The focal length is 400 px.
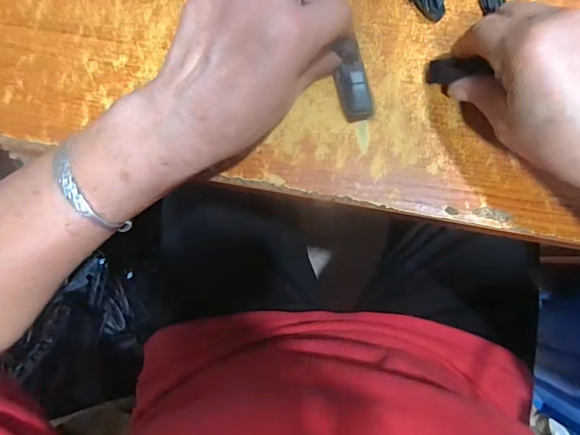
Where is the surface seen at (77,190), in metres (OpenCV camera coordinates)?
(-0.111, -0.016, 0.214)

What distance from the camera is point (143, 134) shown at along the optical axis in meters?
0.209

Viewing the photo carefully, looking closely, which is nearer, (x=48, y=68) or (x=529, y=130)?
(x=529, y=130)

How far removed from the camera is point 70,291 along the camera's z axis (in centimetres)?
64.4

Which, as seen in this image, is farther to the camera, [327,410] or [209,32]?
[327,410]

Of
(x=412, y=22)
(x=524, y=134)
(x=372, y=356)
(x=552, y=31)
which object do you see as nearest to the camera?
(x=552, y=31)

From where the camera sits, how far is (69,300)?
2.127ft

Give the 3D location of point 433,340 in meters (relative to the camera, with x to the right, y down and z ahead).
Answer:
(0.144, 0.119, 0.411)

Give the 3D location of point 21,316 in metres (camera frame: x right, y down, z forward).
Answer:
(-0.152, 0.054, 0.243)

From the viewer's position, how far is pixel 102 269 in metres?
0.643

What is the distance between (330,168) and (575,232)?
168mm

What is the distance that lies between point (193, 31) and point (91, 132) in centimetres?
7.6

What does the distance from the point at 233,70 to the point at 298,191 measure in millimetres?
99

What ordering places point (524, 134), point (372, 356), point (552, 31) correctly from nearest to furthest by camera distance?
point (552, 31) < point (524, 134) < point (372, 356)

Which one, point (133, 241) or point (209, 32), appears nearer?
point (209, 32)

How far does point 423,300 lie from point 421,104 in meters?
0.246

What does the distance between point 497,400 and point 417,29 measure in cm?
35.5

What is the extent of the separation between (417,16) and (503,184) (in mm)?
139

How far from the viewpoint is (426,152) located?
273 mm

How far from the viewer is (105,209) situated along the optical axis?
0.218 m

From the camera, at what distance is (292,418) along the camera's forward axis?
0.248 m

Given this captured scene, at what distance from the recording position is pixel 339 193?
10.76 inches

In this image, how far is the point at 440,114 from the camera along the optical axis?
0.275 meters
